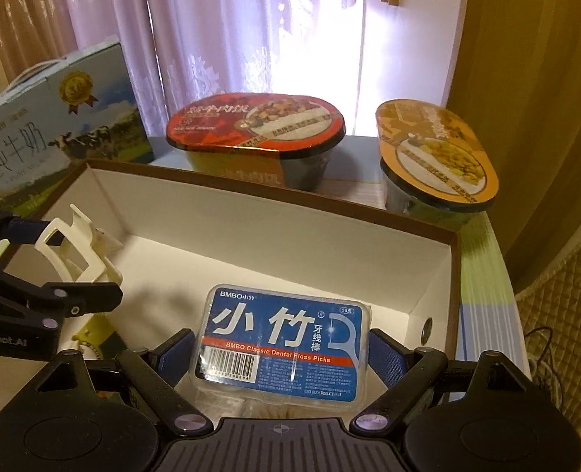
Give the depth of point 152,80 relative to the camera. In cm, please. No need to be exact.

about 111 centimeters

What's the distance to point 145,390 from the camera position? In cm, please. No need to be exact.

about 6 centimeters

does point 287,81 sit closer to the lens than point 100,125 does
True or false?

false

Now find how far point 152,80 is from point 181,195. In cm, please. No need to be exact.

about 118 centimeters

For this photo, is point 181,195 or point 54,246 closer to the camera?

point 54,246

depth from camera for point 462,140
In cm, please. No need to be exact.

about 31 centimeters

